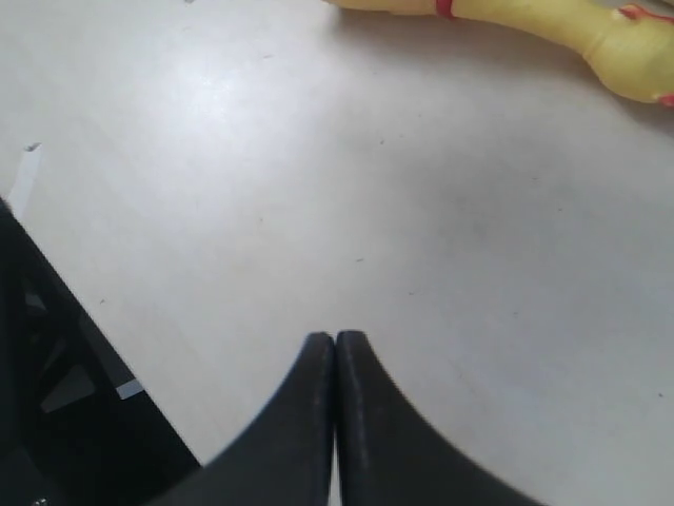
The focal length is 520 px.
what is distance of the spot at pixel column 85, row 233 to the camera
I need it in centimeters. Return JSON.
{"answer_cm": 40.7}
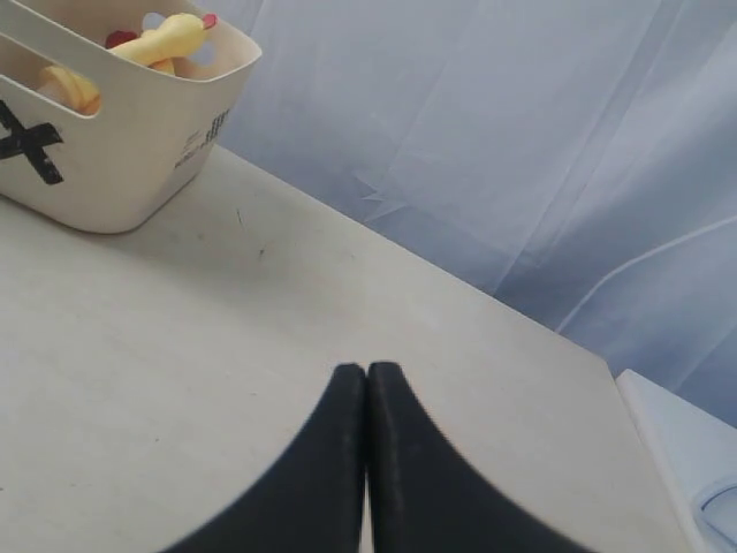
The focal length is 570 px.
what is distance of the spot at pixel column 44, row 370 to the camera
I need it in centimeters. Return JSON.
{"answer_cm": 31.9}
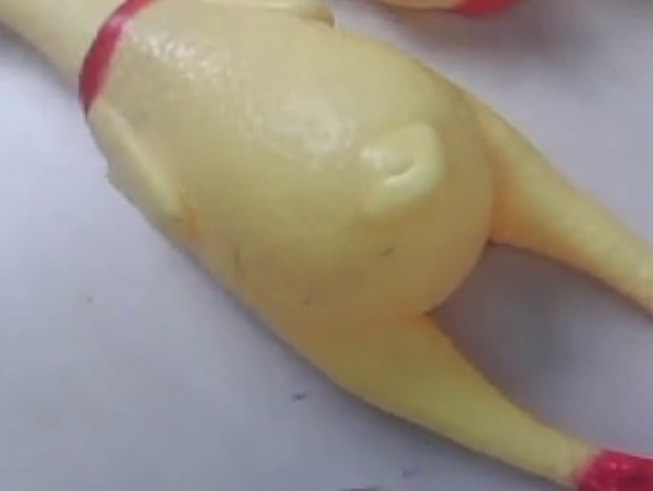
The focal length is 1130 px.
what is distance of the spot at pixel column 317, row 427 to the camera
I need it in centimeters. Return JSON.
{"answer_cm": 33.7}
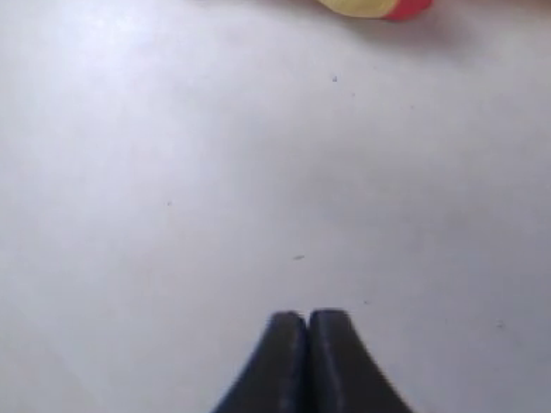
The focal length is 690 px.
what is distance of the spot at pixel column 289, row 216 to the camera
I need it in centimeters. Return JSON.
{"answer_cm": 35.0}
